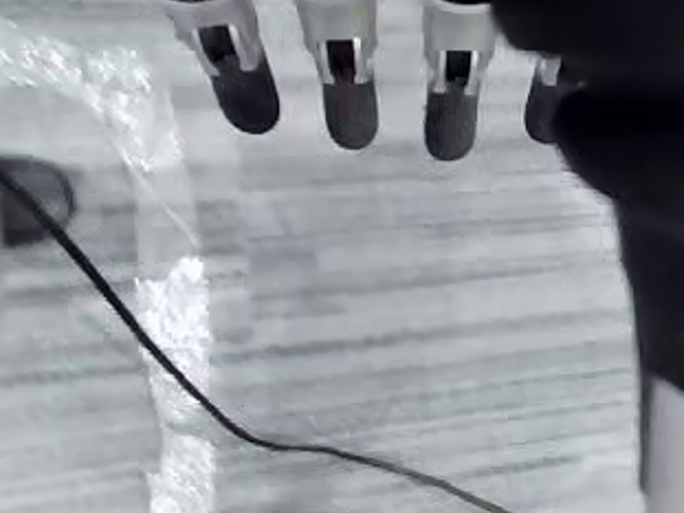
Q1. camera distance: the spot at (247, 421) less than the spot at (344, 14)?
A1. No.

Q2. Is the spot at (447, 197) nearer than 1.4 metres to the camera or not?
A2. Yes.

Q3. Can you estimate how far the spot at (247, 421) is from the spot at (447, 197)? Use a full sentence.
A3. Measured point to point, the spot at (447, 197) and the spot at (247, 421) are 0.261 metres apart.

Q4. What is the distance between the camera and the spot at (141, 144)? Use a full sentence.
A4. The photo places the spot at (141, 144) at a depth of 0.557 metres.

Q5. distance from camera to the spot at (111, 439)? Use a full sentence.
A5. Seen from the camera, the spot at (111, 439) lies at a depth of 0.581 metres.

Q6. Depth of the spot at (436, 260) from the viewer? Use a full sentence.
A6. The spot at (436, 260) appears at a camera distance of 0.596 metres.

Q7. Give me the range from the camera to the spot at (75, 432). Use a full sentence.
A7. The camera sees the spot at (75, 432) at a depth of 0.578 metres.

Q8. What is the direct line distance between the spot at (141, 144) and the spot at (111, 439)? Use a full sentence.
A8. The spot at (111, 439) lies at a distance from the spot at (141, 144) of about 0.241 metres.

